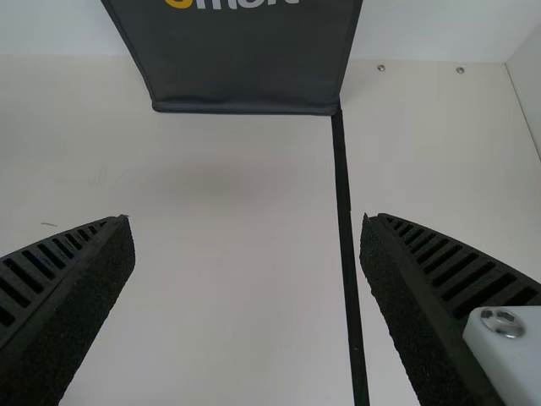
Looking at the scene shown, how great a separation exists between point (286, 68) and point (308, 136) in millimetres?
108

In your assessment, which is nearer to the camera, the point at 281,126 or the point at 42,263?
the point at 42,263

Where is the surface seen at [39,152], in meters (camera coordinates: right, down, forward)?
(-0.356, -0.077, 0.504)

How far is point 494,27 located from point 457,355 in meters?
0.634

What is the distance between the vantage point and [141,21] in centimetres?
39.0

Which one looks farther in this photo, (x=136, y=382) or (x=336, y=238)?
(x=336, y=238)

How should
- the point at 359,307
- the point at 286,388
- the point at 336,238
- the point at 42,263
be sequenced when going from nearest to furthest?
1. the point at 42,263
2. the point at 286,388
3. the point at 359,307
4. the point at 336,238

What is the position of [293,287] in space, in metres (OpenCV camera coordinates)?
(0.029, 0.108, 0.425)

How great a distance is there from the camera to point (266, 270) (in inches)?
17.08

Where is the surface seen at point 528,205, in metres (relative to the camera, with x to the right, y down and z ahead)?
(0.371, 0.004, 0.473)

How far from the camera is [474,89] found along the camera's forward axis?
55.8 cm

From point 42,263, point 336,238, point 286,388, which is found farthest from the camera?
point 336,238

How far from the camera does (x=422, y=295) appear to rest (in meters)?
0.075

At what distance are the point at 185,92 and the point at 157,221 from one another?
19.7cm

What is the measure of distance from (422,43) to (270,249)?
42.7 centimetres

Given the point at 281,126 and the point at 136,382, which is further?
the point at 281,126

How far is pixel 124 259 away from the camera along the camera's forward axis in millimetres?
106

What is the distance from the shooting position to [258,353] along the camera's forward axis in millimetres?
393

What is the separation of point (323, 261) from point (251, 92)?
0.881 feet

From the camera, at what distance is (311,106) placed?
525 mm

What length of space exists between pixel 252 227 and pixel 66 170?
29.4 centimetres

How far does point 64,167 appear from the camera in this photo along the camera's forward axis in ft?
1.620

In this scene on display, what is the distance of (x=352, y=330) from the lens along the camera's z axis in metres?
0.405
